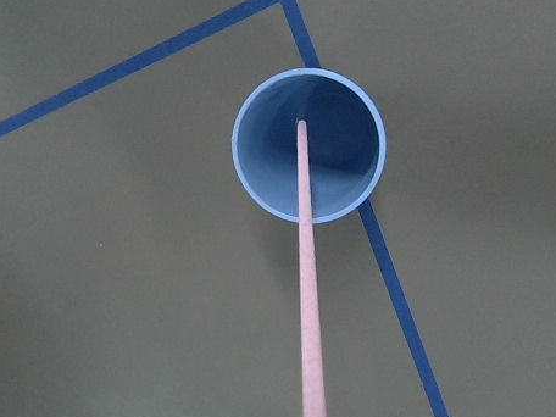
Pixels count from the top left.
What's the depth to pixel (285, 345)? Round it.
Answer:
44 cm.
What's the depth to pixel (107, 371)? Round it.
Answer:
48 cm.
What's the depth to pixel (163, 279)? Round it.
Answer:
45 cm.
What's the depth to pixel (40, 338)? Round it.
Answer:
48 cm.
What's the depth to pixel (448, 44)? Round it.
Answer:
36 cm.
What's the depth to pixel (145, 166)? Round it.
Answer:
42 cm.
